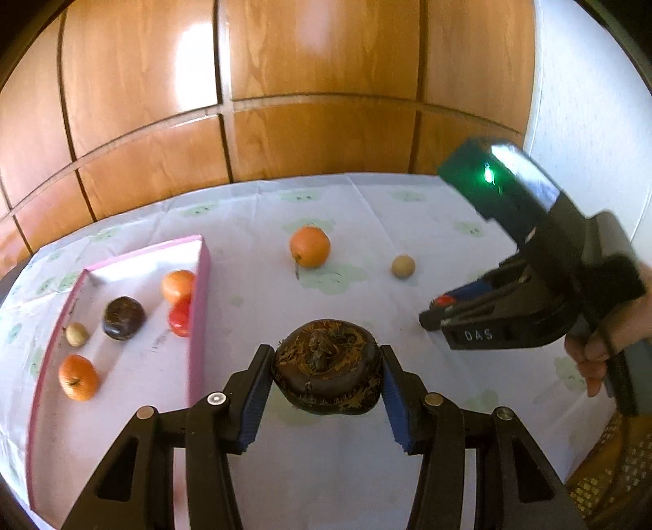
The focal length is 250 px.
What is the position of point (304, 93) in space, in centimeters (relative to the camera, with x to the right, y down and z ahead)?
(-3.7, -35.1, 36.6)

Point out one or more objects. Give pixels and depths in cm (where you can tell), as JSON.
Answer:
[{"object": "dark fruit", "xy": [123, 318], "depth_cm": 16.6}, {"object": "red fruit", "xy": [443, 301]}, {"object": "wooden panelled wall", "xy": [285, 122], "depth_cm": 40.0}, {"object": "pink tray", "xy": [200, 285], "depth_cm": 20.0}]

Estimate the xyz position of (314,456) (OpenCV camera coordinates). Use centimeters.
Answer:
(-0.6, 10.7, 12.8)

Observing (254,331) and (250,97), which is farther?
(250,97)

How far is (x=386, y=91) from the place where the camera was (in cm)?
37.9

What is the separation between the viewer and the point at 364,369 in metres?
0.097

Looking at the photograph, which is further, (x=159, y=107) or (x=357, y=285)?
(x=159, y=107)

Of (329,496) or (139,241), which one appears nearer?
(329,496)

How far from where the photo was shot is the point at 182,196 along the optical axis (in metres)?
0.411

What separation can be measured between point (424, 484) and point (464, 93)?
659 mm

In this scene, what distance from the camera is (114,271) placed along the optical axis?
22.9 cm

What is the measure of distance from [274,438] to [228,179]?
0.472m

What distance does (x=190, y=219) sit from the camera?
13.41 inches

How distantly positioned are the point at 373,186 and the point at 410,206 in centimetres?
8.7

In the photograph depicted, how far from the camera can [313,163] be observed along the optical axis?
467mm

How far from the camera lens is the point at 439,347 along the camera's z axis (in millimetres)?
190

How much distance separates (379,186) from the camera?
427mm

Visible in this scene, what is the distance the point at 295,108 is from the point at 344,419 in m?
0.484
